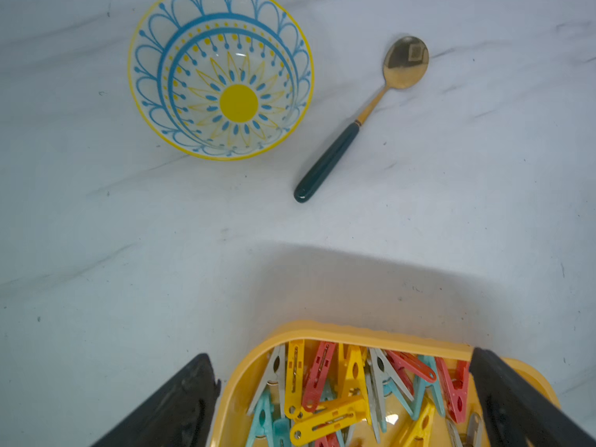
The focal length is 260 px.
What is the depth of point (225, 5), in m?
0.19
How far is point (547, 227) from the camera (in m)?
0.27
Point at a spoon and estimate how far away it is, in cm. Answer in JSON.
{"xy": [359, 119], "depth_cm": 24.3}
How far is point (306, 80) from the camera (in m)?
0.19
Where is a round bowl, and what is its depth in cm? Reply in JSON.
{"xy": [152, 70], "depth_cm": 18.5}
